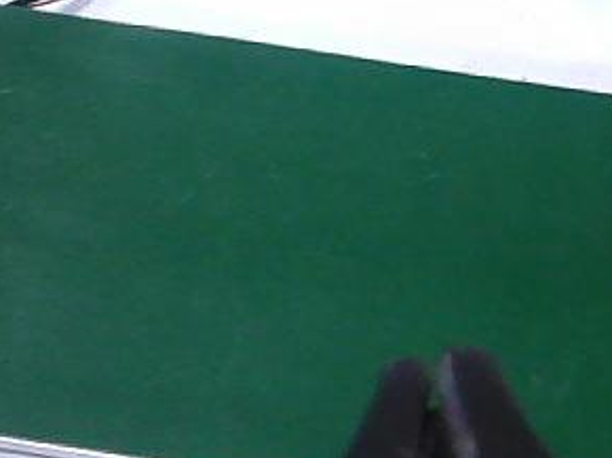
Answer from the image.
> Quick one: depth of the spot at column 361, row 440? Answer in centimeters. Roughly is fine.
It's roughly 9 cm from the lens.
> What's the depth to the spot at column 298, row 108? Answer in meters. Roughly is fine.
About 0.35 m.
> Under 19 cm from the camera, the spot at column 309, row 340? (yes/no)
No.
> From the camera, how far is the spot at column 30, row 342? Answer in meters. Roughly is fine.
It's roughly 0.31 m from the lens.
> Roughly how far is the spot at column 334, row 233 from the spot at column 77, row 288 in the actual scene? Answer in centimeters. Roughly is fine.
The distance is about 8 cm.
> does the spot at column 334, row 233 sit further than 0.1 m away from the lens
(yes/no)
Yes.
